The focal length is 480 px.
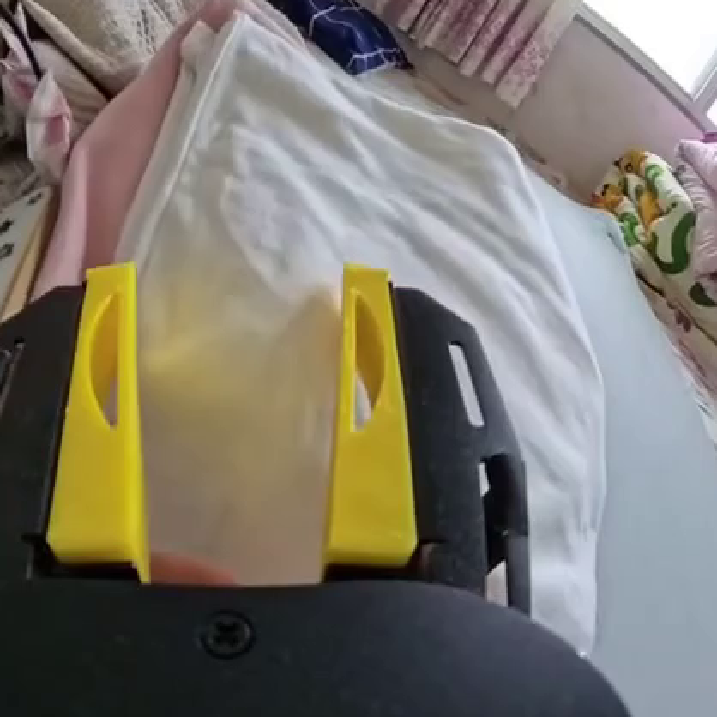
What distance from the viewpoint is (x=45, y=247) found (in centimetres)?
26.7

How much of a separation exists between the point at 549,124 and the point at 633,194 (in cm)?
64.5

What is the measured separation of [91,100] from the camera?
37.9 cm

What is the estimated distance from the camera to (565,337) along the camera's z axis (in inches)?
14.34

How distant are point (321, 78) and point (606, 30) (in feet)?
8.400

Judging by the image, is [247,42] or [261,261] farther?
[247,42]

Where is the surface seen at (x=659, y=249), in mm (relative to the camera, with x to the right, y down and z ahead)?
(1215, -362, 1742)

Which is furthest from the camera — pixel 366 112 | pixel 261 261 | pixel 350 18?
pixel 350 18

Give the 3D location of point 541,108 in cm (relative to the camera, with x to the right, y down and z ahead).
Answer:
(104.7, -126.1, 232.6)

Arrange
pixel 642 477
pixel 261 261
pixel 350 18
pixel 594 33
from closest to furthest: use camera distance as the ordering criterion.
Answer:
1. pixel 261 261
2. pixel 642 477
3. pixel 350 18
4. pixel 594 33

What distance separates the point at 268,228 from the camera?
0.997 feet

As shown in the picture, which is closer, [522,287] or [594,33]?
[522,287]

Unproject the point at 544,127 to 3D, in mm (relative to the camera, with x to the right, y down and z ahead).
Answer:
(1065, -1172, 2374)

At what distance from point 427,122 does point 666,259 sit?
1726 millimetres

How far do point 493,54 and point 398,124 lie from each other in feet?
7.100

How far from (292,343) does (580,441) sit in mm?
205

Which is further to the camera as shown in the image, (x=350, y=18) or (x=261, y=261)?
(x=350, y=18)

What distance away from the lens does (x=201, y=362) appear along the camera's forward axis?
0.827ft

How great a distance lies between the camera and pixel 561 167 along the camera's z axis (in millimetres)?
2459

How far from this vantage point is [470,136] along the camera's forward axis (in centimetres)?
47.3

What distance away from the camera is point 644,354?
44.40 inches

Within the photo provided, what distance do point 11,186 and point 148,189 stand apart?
20.8cm

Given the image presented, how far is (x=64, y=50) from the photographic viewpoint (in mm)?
360
